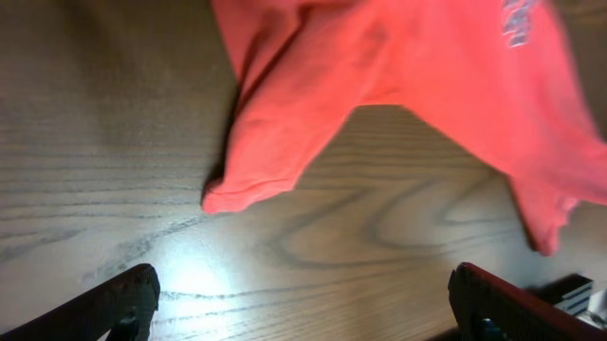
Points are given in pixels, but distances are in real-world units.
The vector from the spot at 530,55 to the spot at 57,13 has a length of 42.3 cm.
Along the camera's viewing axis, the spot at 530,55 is 33.9 cm out.
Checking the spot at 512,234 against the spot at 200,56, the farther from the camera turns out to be the spot at 512,234.
